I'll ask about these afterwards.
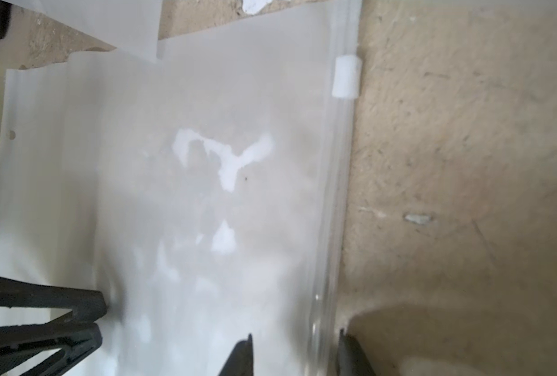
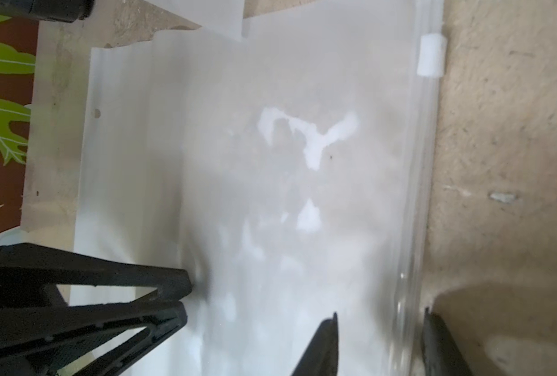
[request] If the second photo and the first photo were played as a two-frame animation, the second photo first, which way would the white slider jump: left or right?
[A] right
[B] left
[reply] B
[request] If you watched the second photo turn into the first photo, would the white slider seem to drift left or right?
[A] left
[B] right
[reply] A
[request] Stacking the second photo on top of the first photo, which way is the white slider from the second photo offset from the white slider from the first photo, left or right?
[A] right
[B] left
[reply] A
